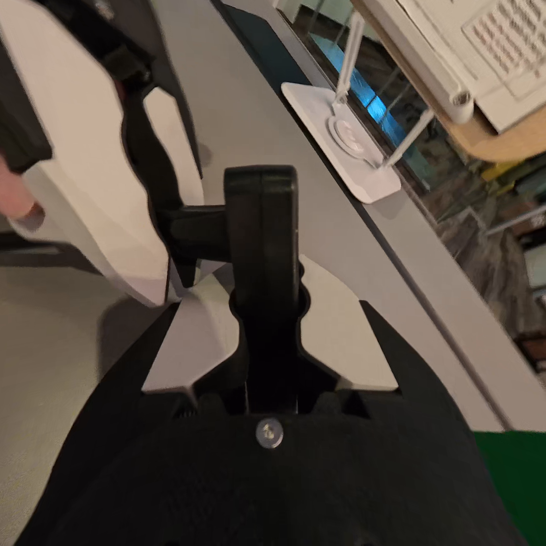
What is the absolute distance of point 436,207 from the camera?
8.143ft

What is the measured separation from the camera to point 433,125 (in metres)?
3.454

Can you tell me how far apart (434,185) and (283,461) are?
3.362m

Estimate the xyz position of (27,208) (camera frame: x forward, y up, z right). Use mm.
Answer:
(76, 22, -82)

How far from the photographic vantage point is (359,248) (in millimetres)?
286

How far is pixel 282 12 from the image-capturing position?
8.497 feet

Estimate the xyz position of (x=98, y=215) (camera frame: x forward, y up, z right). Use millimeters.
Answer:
(69, 17, -52)

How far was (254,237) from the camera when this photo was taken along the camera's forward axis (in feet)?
0.252

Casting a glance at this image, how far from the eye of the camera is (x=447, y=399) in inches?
2.38

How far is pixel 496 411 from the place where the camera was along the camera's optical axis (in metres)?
0.296

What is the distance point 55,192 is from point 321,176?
29.5 centimetres

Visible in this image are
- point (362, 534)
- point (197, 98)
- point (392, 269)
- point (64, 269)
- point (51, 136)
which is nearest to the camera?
point (362, 534)

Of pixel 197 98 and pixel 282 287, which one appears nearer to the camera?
pixel 282 287

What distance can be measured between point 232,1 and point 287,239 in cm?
54.2

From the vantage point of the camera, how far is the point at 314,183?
293mm

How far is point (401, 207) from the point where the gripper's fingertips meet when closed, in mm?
343

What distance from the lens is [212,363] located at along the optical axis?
0.069 metres

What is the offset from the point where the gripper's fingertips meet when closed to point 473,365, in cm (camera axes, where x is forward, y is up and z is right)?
(16.5, -13.2, 27.2)

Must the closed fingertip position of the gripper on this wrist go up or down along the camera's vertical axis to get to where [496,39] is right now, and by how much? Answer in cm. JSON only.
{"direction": "up", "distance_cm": 19.4}

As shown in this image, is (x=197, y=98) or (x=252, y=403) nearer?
(x=252, y=403)

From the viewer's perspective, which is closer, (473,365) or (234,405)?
(234,405)

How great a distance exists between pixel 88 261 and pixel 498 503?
0.640ft

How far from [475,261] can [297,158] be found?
9.773 ft

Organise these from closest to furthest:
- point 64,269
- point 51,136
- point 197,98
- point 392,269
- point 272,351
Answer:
point 51,136
point 272,351
point 64,269
point 197,98
point 392,269

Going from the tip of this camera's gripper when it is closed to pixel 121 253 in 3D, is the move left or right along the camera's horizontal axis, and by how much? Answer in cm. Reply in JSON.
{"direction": "left", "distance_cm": 5.0}

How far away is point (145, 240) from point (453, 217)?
10.977ft

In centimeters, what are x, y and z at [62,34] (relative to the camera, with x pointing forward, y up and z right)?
(6.5, 6.8, -6.0)
